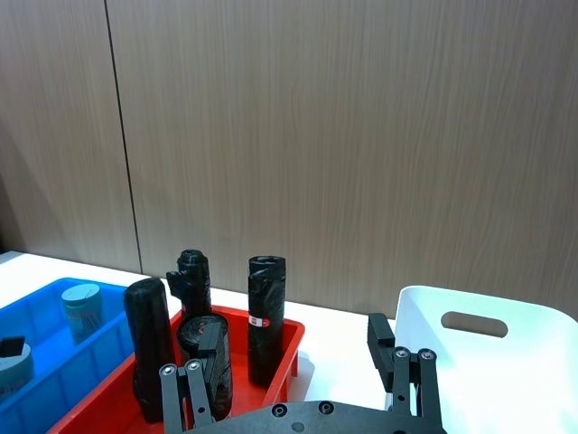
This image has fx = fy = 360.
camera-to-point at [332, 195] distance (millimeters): 571
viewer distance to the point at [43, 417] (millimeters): 379
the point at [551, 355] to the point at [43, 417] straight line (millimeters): 584
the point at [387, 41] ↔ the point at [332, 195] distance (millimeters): 232
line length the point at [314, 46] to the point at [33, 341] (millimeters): 600
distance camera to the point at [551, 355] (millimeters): 425
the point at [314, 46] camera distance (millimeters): 509
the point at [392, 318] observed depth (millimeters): 606
